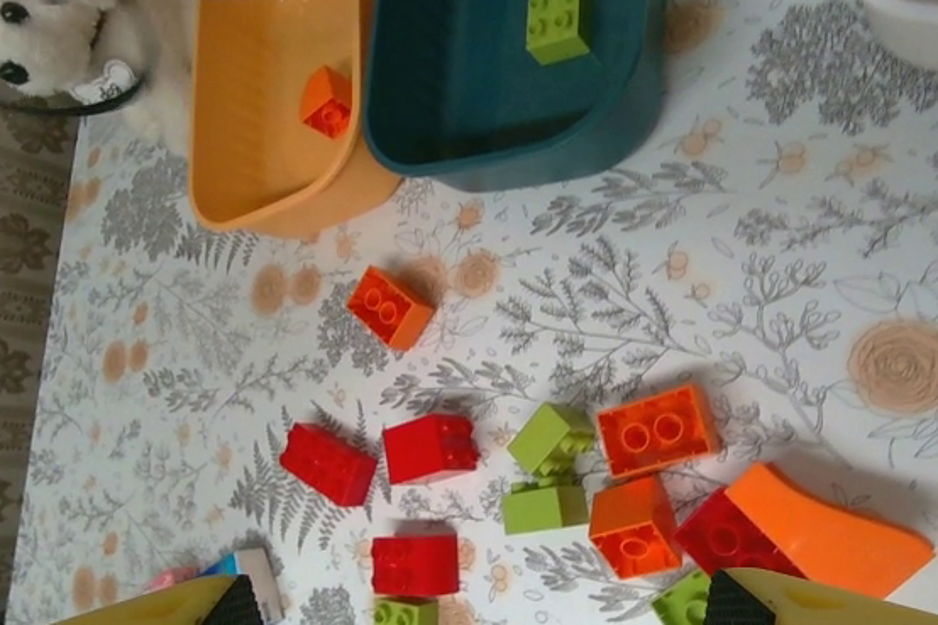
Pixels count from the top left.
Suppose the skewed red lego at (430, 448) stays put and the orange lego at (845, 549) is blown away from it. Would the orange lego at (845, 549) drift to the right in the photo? yes
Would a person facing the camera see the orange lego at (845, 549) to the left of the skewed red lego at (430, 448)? yes
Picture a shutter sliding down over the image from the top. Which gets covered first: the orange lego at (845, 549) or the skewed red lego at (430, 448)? the skewed red lego
